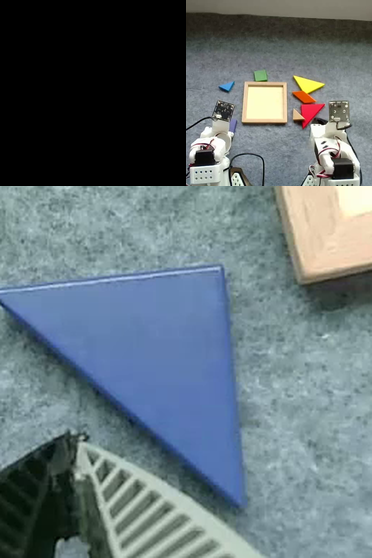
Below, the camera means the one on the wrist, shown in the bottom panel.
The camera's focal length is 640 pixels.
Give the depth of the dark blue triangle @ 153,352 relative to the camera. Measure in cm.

12.2

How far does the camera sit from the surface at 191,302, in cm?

12.3

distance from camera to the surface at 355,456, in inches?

5.0

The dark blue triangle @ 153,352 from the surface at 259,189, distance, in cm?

4.0

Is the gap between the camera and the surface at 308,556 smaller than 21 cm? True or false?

true

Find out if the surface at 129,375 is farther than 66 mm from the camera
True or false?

true

